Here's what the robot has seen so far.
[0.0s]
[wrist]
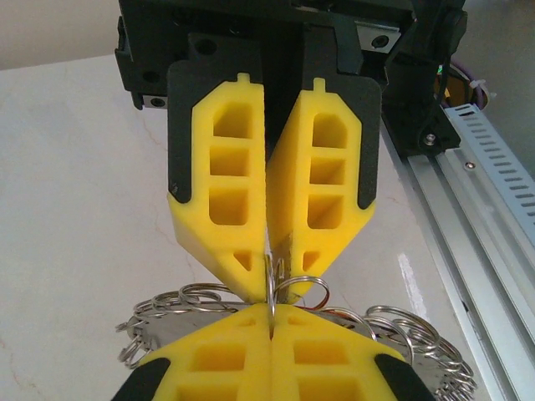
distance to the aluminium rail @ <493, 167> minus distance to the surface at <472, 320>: 8.7 cm
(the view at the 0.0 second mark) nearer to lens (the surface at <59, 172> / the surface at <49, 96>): The surface at <59, 172>
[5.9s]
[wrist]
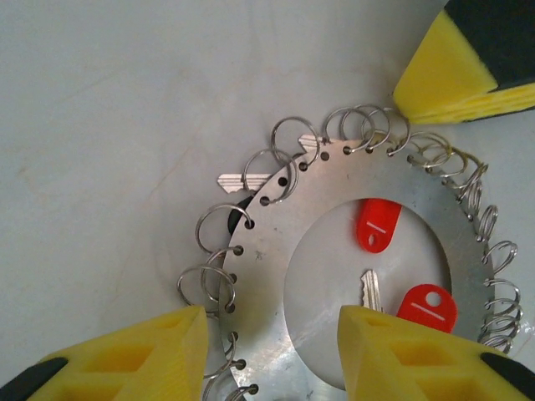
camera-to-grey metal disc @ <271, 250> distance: 14.2 cm
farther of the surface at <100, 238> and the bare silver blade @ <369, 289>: The bare silver blade @ <369, 289>
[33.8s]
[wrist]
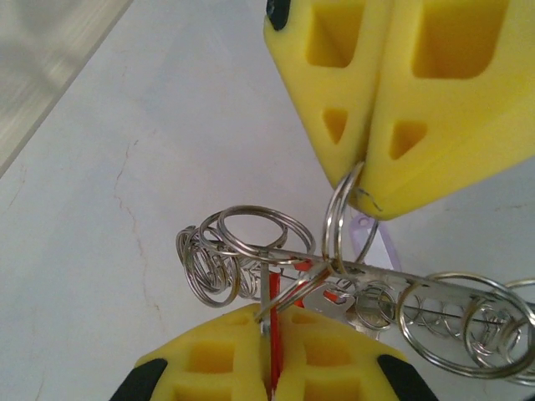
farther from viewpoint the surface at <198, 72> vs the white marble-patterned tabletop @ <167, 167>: The surface at <198, 72>
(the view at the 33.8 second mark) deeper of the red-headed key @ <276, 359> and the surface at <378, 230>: The surface at <378, 230>
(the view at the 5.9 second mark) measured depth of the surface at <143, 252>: 12.8 cm
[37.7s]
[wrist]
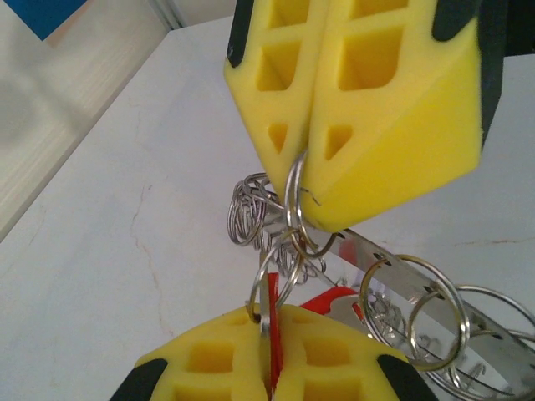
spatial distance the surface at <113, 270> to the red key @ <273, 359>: 32.7 cm
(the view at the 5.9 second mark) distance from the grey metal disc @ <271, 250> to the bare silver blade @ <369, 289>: 5.3 cm
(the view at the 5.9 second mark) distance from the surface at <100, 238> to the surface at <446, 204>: 16.5 cm
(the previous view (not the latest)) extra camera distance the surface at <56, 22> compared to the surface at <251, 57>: 15.3 cm
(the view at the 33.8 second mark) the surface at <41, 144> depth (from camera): 44.0 cm
